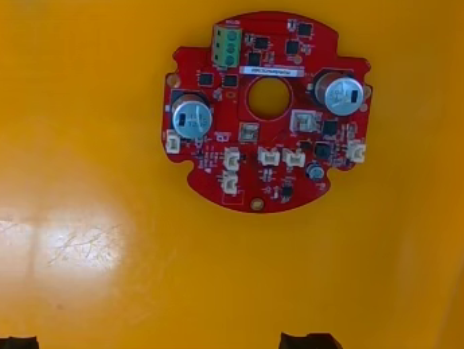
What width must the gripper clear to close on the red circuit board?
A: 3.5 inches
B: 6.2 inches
A
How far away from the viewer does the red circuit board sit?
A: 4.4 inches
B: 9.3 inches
B
